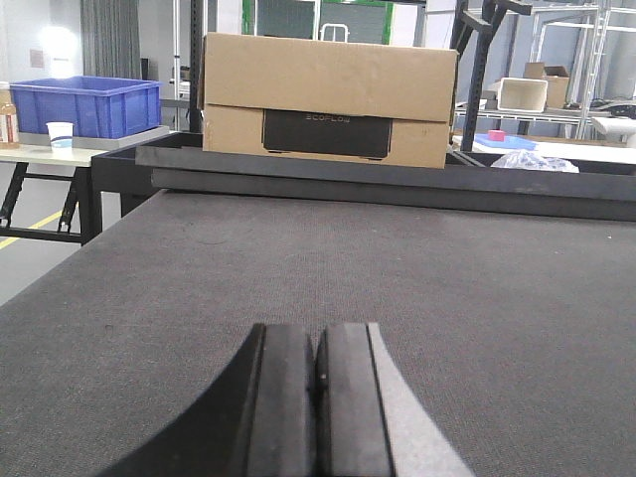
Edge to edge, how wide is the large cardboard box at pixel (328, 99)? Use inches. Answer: about 8.1 inches
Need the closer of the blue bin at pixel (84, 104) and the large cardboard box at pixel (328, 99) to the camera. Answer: the large cardboard box
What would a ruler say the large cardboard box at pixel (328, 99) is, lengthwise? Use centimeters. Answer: about 45.0 centimeters
